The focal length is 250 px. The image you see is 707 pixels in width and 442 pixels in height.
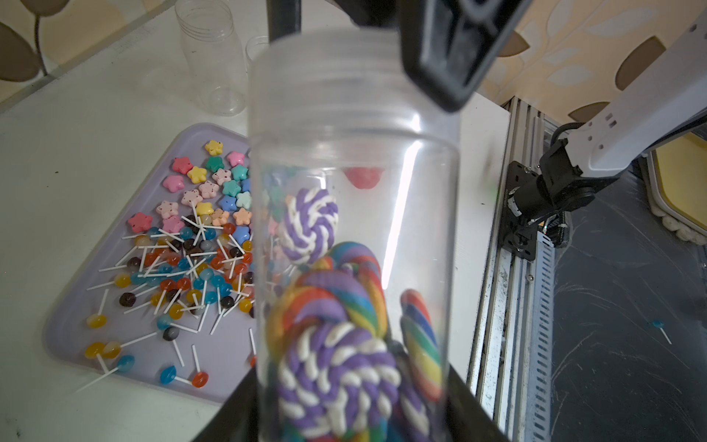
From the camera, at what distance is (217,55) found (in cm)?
31.7

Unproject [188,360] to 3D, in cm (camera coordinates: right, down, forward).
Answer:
(-18.1, 14.5, 27.2)

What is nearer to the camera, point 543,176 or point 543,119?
point 543,176

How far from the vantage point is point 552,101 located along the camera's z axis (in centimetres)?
59.9

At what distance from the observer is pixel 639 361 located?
0.417m

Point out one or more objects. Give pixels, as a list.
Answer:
- clear plastic jar (351, 153)

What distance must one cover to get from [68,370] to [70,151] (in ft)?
0.828

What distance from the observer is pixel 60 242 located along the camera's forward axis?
0.284 metres

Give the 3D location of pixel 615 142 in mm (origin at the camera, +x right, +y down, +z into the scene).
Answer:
(315, -87, 296)

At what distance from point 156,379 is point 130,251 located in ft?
0.455

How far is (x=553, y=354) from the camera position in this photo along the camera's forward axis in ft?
1.261

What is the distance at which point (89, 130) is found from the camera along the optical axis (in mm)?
338

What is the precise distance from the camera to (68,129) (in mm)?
332

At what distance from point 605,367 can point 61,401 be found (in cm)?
71.0

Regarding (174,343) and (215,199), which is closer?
(174,343)

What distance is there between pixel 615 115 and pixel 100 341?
62.7 cm

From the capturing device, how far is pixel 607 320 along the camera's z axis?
43.3 cm

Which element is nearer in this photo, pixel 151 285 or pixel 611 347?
pixel 151 285
